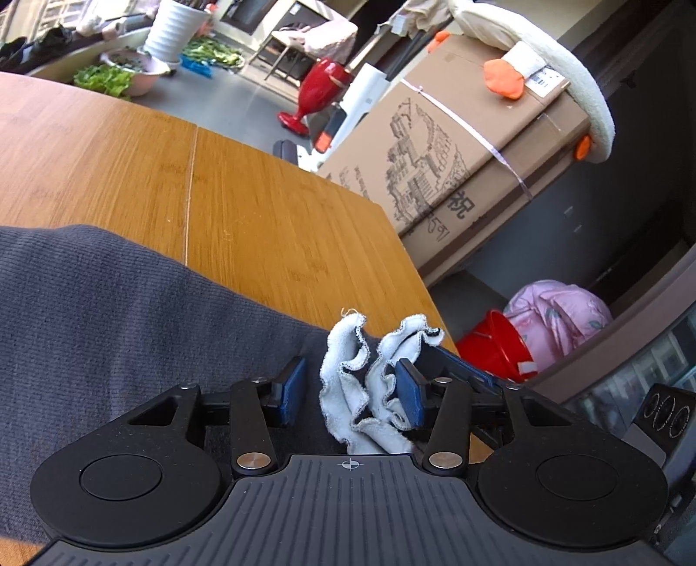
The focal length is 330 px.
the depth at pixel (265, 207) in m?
It's roughly 0.255 meters from the lens.
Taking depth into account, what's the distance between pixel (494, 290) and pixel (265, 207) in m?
Somewhere around 2.375 meters.
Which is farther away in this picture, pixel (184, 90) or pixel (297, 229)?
The farther one is pixel (184, 90).
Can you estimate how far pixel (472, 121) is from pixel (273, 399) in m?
Approximately 0.571 meters.
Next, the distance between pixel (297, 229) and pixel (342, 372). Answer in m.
They're about 0.157 meters apart.
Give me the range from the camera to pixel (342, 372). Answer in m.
Somewhere near 0.141 meters.
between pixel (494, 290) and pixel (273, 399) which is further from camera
The more distant is pixel (494, 290).
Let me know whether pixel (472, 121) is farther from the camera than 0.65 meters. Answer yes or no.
No
